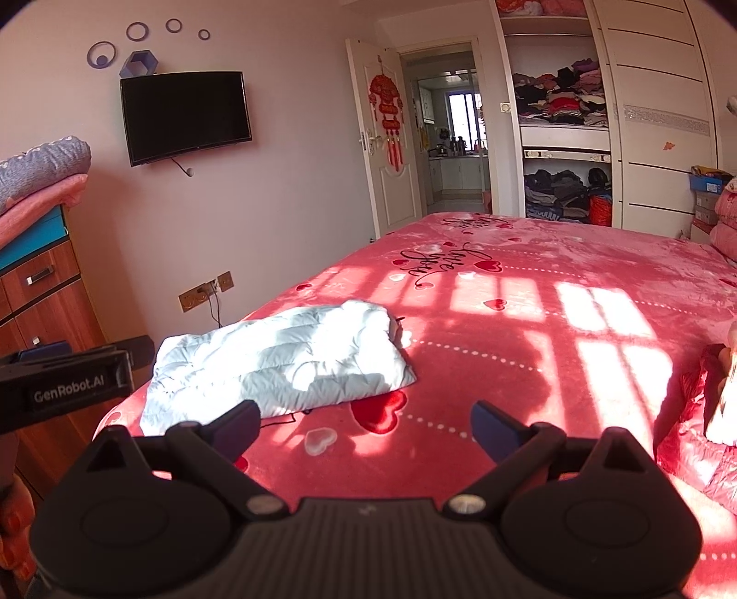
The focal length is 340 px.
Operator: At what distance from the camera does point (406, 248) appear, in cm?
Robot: about 107.3 cm
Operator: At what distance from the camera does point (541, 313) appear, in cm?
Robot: about 61.1 cm
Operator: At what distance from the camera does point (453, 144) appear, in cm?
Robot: about 415.7 cm
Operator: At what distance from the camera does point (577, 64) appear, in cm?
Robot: about 160.1 cm
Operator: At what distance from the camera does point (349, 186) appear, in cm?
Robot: about 229.5 cm
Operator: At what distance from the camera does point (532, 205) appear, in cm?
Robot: about 219.7 cm
